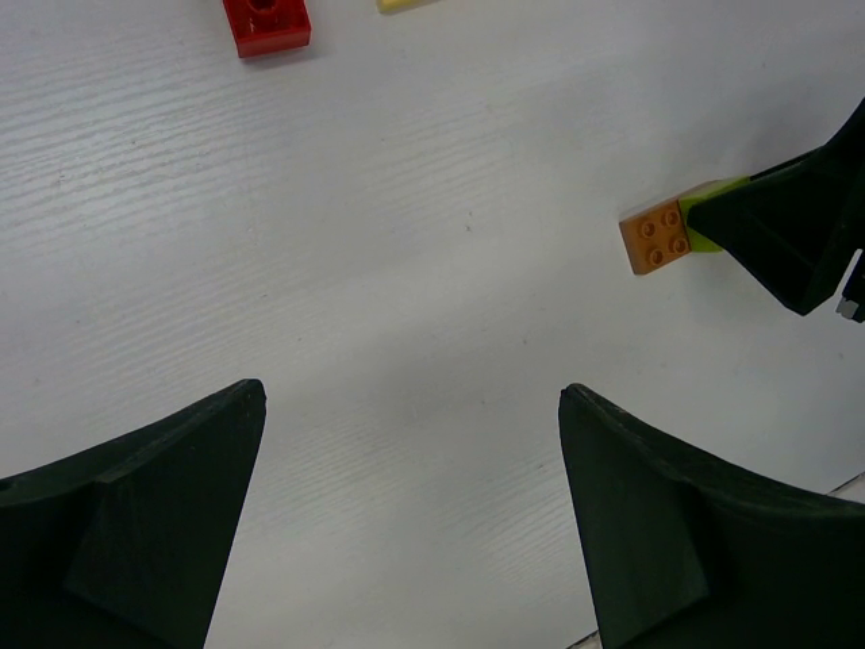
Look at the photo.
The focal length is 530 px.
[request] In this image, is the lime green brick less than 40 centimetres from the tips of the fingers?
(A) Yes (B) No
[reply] A
